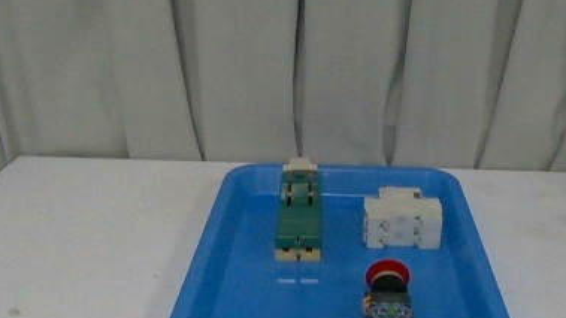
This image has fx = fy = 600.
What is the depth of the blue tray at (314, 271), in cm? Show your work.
True span ≈ 26.4 cm
Endpoints: (190, 267), (494, 278)
Span in pixels = √((494 - 190)² + (278 - 267)²) = 304 px
Depth = focal length · true span / span in pixels = 600 · 26.4 / 304 = 52.1 cm
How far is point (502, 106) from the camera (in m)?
0.713
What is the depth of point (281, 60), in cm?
67.6
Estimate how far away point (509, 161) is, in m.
0.760
